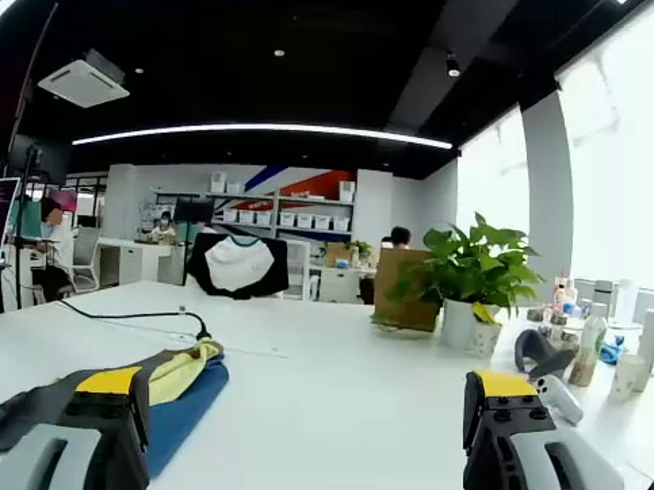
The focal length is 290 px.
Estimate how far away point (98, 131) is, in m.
3.808
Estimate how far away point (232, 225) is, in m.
5.440
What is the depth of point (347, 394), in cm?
42.6
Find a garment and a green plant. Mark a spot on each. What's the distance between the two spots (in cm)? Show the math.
Garment: at (238, 265), depth ≈ 125.6 cm
Green plant: at (480, 265), depth ≈ 61.5 cm
Gap across the image ≈ 73.5 cm
Depth gap = 125.6 − 61.5 = 64.1 cm
Total distance = √(gap across the image² + depth gap²) = √(73.5² + 64.1²) = 97.5 cm
